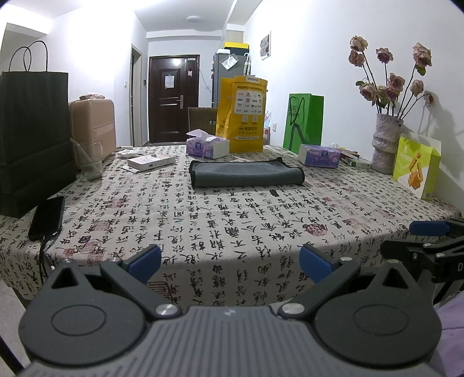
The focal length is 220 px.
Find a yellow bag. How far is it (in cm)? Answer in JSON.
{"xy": [242, 101], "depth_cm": 76.5}
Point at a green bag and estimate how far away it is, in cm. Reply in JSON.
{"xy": [305, 113], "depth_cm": 83.7}
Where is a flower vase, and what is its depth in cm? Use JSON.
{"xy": [389, 130], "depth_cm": 65.8}
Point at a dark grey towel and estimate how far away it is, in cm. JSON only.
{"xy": [263, 173], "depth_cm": 57.5}
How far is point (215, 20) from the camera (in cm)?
325.5
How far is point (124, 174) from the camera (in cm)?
58.3
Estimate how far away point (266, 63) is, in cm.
234.4
